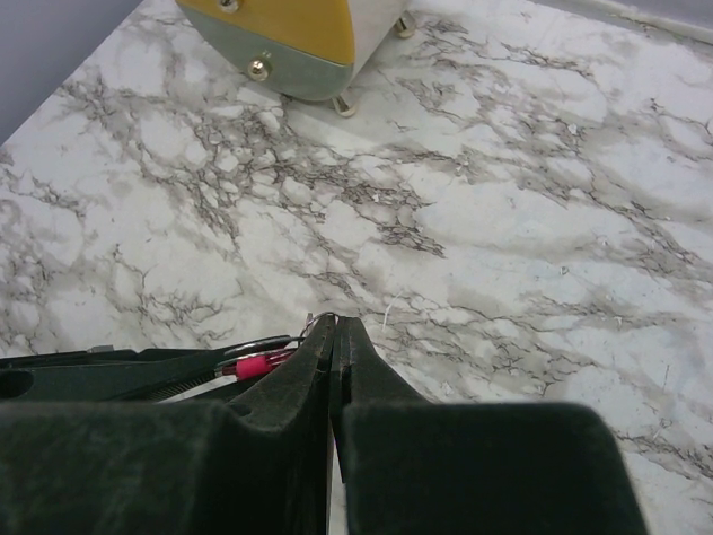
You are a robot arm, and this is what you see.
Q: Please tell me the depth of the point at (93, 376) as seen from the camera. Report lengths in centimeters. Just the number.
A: 13.4
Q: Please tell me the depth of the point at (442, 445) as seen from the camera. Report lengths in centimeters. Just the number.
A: 3.3
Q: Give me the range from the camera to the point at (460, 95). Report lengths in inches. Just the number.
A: 18.5
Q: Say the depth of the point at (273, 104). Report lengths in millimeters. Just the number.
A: 507
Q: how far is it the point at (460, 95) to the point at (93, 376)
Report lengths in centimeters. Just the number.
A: 44.3
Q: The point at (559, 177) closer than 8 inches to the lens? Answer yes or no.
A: No.
